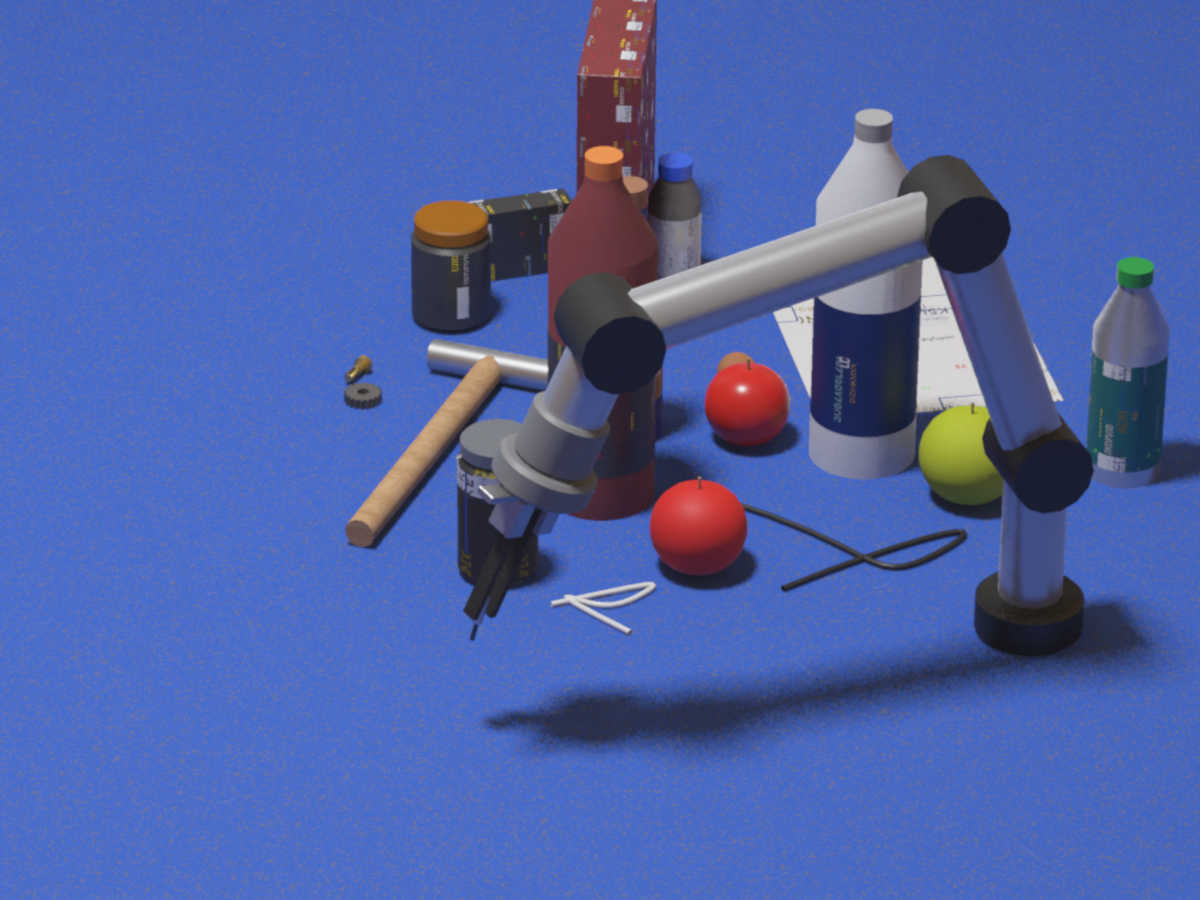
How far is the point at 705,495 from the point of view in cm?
439.7

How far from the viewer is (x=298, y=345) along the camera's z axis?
4.752 metres

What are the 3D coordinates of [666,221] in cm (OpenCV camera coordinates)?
(5.8, -19.8, 480.5)

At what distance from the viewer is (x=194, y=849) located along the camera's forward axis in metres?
4.085

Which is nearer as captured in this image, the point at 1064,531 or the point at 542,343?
the point at 1064,531

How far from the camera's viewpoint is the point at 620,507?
14.756 ft

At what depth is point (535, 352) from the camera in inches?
186.79

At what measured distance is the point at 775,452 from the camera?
15.090 ft

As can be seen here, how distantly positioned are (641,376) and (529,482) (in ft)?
0.387

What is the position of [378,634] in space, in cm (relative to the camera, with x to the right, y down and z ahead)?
(-17.4, 14.5, 434.7)

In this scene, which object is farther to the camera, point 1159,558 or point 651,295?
point 1159,558

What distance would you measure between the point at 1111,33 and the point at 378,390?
3.248 feet

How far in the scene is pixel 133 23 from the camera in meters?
5.301

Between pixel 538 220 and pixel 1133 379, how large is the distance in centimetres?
61.0

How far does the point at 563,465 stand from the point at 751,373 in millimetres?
506

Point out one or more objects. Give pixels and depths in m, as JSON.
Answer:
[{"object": "jar", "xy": [451, 266], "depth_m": 4.734}]

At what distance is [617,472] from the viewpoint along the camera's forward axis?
448.0cm

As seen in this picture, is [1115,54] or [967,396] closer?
[967,396]
